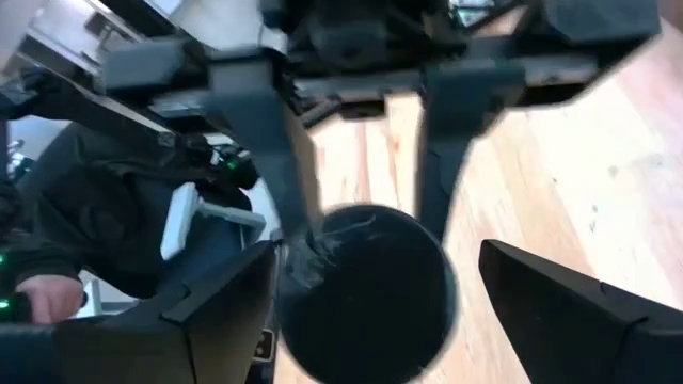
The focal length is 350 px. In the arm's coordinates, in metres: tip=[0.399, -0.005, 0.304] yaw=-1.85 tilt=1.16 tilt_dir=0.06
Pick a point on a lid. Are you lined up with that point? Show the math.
Lid: at (368, 293)
Going straight down, the gripper lands at: (376, 253)
Offset right in the image: about 0.008 m (as if seen from straight overhead; perspective puts the point's pixel left of the landing spot)
Offset up in the image: about -0.022 m
Image right, in the arm's axes = (cos(yaw), sin(yaw)) = (cos(-1.85), sin(-1.85)) = (-0.276, -0.961)
Image up, in the arm's axes = (-sin(yaw), cos(yaw)) = (0.961, -0.276)
Move = offset right * image right + offset up * image up = 0.008 * (-0.276, -0.961) + (-0.022) * (0.961, -0.276) = (-0.023, -0.002) m
New position = tip + move = (0.399, -0.005) + (-0.023, -0.002) = (0.376, -0.007) m
Distance to move = sqrt((-0.023)^2 + (-0.002)^2) = 0.023 m
Lined up (within 0.02 m)? 0.023 >= 0.02, so no
